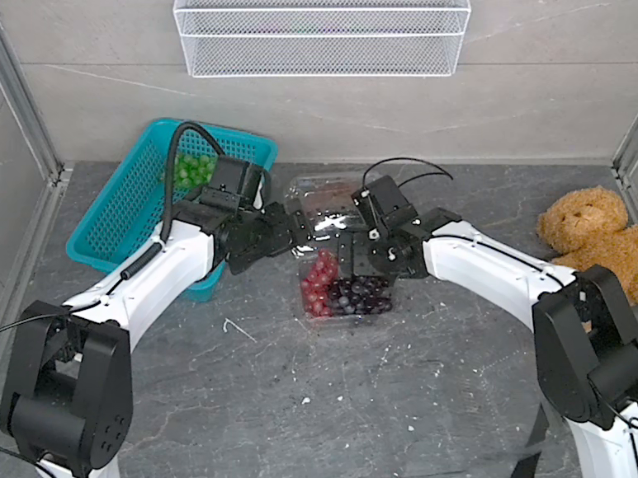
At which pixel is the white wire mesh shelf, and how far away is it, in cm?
(233, 30), 95.5 cm
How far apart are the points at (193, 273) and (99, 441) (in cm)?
20.0
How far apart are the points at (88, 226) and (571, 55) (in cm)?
89.4
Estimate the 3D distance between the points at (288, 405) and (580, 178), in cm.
75.2
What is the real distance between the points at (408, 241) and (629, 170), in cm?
77.4
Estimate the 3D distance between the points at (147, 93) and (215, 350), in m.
0.50
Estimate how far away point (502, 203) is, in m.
1.17
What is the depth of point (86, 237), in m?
1.01
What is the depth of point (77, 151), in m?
1.23
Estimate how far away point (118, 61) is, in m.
1.08
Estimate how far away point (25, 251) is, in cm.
115.8
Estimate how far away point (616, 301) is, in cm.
57.3
